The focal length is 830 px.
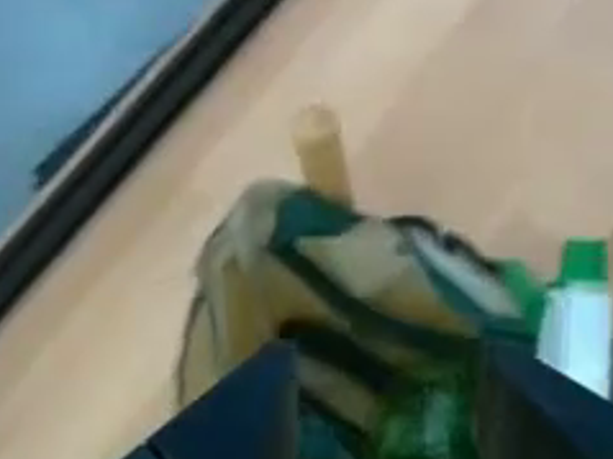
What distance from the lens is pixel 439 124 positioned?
47.9cm

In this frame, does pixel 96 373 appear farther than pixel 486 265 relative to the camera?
Yes

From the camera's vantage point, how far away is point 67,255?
0.48 m

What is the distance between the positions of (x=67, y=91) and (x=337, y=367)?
1.31m

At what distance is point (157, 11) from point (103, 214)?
3.757 feet

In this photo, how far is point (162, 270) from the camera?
473 millimetres

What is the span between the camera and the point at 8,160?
1.49 m

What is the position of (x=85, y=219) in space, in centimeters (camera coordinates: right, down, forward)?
(-12.9, -0.6, 48.7)

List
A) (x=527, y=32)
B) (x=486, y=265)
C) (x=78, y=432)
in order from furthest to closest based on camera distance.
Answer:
(x=527, y=32)
(x=78, y=432)
(x=486, y=265)

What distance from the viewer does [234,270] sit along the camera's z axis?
32.4 cm

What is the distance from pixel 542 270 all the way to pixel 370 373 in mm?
160

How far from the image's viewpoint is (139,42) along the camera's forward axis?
5.036 feet

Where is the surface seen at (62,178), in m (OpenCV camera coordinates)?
(-0.141, -0.030, 0.481)

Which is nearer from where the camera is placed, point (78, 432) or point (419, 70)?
point (78, 432)

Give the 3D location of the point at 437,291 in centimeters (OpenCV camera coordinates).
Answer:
(5.0, 2.4, 31.9)

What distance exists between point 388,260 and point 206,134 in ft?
0.69

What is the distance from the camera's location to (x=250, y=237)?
0.33 meters

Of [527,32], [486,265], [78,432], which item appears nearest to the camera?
[486,265]

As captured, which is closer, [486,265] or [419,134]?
[486,265]

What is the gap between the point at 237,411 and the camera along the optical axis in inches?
3.23

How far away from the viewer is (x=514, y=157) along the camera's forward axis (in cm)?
46.7

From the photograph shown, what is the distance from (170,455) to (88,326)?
0.41 metres

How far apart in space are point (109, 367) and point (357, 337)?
18.9 cm
